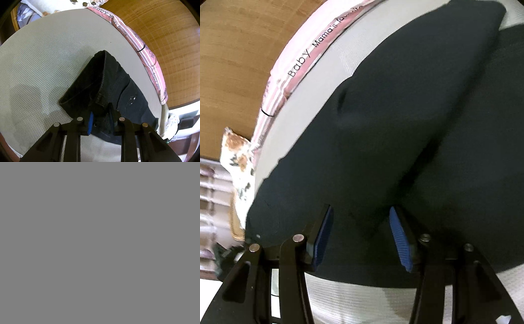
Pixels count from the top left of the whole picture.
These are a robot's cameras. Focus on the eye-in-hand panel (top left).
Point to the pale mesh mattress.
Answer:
[50, 59]

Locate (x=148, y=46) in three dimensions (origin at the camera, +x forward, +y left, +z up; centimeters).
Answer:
(48.4, -39.5, 31.4)

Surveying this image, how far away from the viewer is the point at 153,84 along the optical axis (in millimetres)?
531

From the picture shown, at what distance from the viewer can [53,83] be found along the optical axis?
0.135m

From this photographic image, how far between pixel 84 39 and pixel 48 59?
12.9 centimetres

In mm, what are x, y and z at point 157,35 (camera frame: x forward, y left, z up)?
(372, -431, 375)

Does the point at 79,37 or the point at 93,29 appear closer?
the point at 79,37

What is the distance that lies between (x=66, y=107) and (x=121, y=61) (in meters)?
0.257

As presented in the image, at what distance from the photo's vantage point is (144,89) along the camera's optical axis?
0.373 m

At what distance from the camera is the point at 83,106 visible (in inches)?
5.83

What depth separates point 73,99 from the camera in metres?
0.138

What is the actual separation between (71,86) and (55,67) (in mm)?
57

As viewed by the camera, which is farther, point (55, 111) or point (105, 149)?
point (105, 149)

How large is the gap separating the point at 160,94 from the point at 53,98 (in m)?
0.764

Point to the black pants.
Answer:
[112,89]

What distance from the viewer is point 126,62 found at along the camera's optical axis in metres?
0.314

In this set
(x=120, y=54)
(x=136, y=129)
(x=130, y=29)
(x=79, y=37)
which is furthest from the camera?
(x=130, y=29)

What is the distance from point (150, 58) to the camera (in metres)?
0.400

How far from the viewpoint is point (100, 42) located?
0.807 ft
